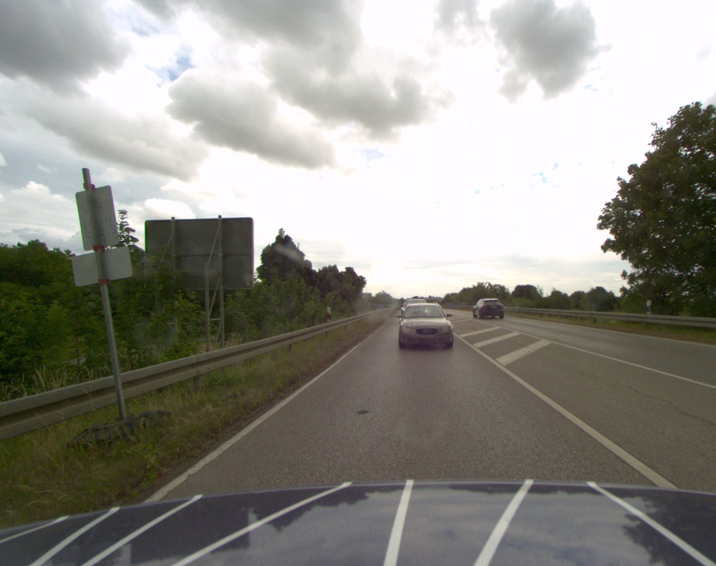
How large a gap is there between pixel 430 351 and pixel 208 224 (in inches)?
272

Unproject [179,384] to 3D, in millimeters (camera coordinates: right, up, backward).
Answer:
(-2431, -1404, -5201)

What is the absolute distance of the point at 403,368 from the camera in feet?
27.4

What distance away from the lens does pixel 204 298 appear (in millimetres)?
7371

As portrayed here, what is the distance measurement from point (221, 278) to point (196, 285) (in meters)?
0.59

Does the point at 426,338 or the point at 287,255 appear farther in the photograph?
the point at 287,255

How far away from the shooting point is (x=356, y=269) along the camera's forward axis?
60.1 metres

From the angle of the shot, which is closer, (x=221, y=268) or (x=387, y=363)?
(x=221, y=268)

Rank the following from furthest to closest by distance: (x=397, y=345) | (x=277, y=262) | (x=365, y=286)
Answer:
(x=365, y=286) → (x=277, y=262) → (x=397, y=345)

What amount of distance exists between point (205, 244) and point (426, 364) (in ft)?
18.8

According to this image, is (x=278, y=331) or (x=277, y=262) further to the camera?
(x=277, y=262)

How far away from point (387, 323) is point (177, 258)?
728 inches

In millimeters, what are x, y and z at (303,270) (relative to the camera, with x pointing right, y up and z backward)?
(-4192, 928, -28305)

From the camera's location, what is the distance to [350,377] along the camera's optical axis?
25.3 feet

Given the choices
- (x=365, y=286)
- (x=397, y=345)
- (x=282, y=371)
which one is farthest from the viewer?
(x=365, y=286)

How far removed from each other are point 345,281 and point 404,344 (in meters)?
40.8

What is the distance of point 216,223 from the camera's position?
7.90 meters

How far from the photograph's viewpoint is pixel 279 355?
932 centimetres

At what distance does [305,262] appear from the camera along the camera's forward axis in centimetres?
2962

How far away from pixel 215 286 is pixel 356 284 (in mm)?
50498

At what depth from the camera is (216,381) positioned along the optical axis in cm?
648

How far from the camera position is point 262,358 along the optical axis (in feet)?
25.3

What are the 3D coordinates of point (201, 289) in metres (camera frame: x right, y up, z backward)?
(-3.24, -0.15, -7.98)
